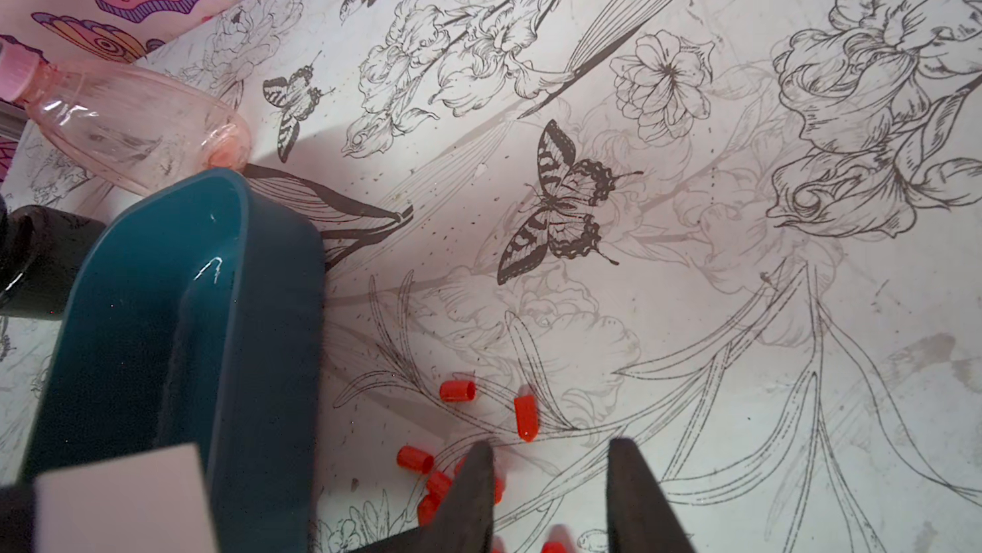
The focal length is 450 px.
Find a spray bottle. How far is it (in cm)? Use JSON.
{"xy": [139, 129], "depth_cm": 31.8}
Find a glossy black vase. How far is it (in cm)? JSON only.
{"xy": [38, 259], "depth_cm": 36.9}
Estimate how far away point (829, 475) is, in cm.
16.2
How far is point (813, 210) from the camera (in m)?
0.19
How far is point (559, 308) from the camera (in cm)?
22.3
